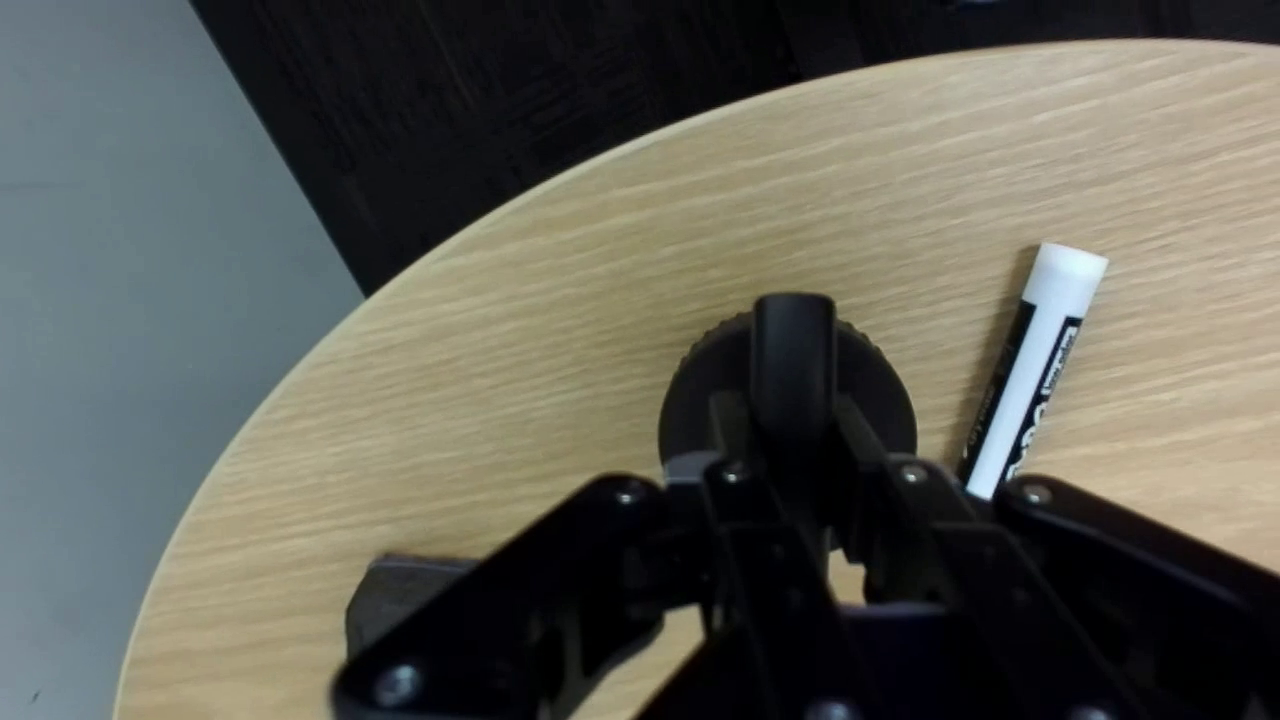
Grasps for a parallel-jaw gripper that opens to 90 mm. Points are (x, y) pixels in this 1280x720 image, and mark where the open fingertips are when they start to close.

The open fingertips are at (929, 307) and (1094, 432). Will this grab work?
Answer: Yes

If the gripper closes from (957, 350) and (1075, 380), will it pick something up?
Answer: Yes

